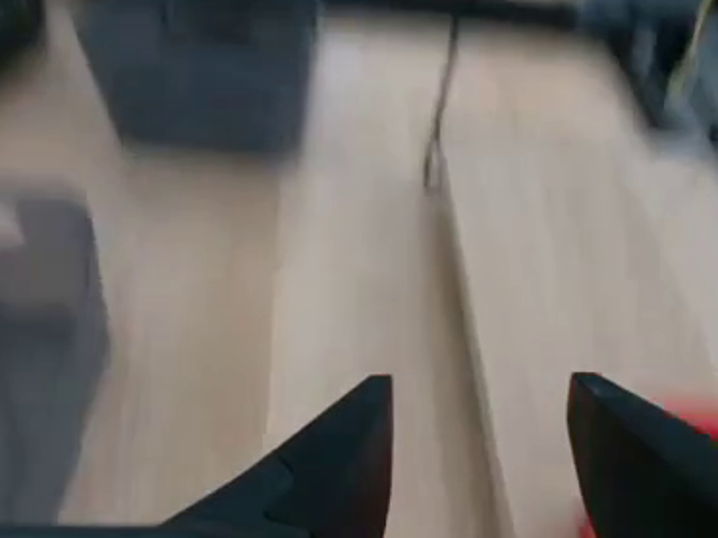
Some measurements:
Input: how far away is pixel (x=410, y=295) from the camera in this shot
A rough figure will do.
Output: approx. 37 cm
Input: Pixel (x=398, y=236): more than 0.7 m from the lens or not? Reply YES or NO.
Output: NO
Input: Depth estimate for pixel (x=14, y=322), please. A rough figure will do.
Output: approx. 33 cm
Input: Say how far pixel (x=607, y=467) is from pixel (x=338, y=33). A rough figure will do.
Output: approx. 53 cm
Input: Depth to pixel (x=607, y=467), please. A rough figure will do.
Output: approx. 8 cm
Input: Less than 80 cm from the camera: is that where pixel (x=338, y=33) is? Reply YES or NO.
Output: YES
